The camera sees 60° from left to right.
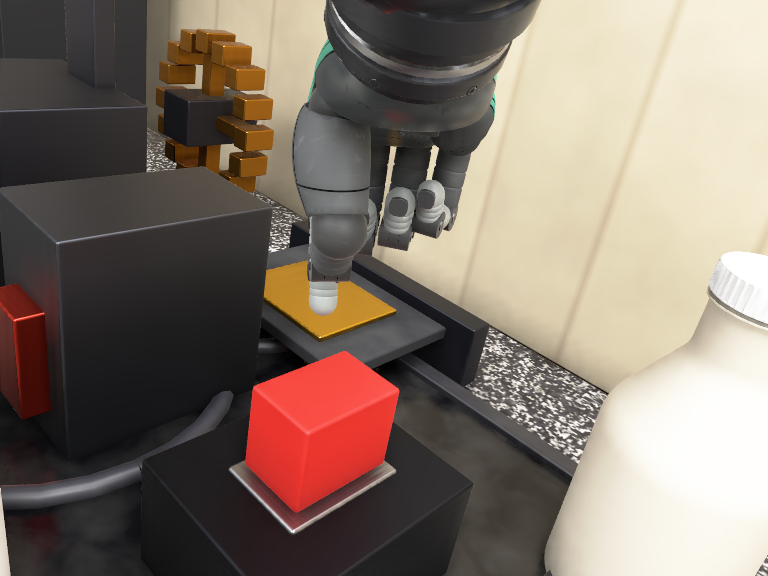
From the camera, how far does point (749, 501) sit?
0.328 meters

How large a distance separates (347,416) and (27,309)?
221mm

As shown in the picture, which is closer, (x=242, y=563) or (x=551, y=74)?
(x=242, y=563)

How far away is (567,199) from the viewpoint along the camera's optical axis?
0.643m

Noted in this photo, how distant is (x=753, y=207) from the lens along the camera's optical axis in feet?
1.746

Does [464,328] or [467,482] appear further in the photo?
[464,328]

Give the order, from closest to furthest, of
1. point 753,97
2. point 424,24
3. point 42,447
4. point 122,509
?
1. point 424,24
2. point 122,509
3. point 42,447
4. point 753,97

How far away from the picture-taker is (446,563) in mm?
405

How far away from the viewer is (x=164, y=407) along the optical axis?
480 millimetres

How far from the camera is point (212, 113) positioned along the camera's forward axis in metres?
0.717

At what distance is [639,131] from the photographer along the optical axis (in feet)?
1.907

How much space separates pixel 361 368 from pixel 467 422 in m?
0.218

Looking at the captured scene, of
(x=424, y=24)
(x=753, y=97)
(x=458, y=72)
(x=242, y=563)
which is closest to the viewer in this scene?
(x=424, y=24)

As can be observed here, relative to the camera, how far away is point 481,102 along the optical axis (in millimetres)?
223

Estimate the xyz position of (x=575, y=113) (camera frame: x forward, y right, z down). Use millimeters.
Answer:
(618, 178, -162)

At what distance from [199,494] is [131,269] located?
15.0 cm

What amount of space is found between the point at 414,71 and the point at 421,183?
9.7 cm

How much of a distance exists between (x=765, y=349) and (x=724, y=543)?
10.2cm

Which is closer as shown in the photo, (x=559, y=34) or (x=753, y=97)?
(x=753, y=97)

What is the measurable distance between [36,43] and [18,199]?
1.980 ft

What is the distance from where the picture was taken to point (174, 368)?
0.470 metres

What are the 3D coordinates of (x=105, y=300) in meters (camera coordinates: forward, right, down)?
(0.406, -0.170, 0.008)

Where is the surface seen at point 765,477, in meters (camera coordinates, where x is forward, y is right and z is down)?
(0.329, 0.189, 0.094)
